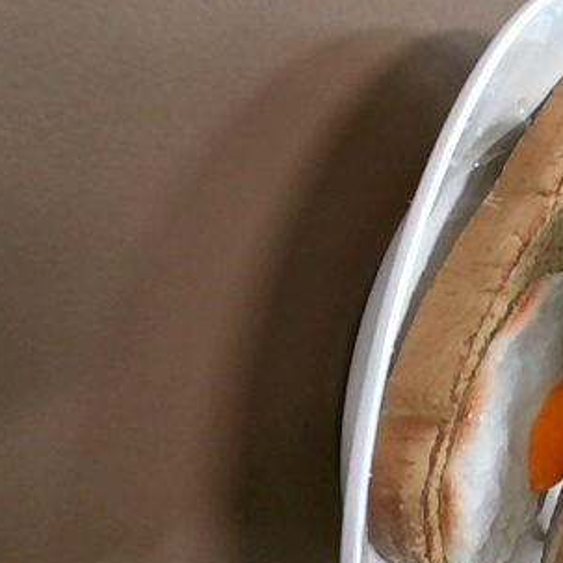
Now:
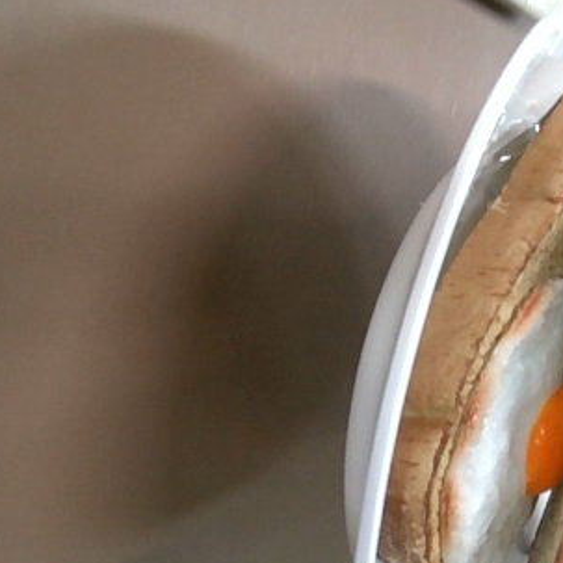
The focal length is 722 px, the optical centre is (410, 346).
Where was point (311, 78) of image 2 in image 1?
out of view
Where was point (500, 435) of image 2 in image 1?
moved
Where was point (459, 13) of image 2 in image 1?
out of view
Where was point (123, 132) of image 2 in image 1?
out of view
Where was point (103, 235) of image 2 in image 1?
out of view
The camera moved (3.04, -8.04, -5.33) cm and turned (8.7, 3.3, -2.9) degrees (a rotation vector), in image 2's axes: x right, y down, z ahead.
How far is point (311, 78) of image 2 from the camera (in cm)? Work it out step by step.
Match in image 1: out of view, so can't triangulate
Estimated depth: about 20.9 cm
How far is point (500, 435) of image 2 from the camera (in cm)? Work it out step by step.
Match in image 1: it moved, so can't triangulate
Estimated depth: about 18.9 cm
